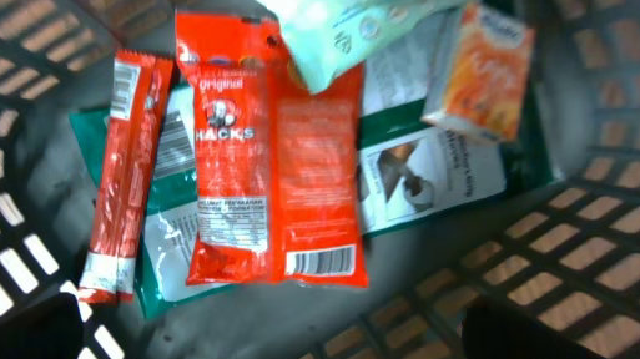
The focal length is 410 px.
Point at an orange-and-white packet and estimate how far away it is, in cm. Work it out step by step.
Position in the image: (144, 71)
Endpoints: (107, 302), (145, 53)
Apparent size = √((145 - 107)² + (302 - 53)²) = 252 px
Actual size ≈ 15.5 cm
Depth = focal length × actual size / apparent size = 410 × 15.5 / 252 = 25.2 cm
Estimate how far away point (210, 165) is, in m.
0.227
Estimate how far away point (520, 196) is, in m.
0.280
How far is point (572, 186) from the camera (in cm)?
27.5
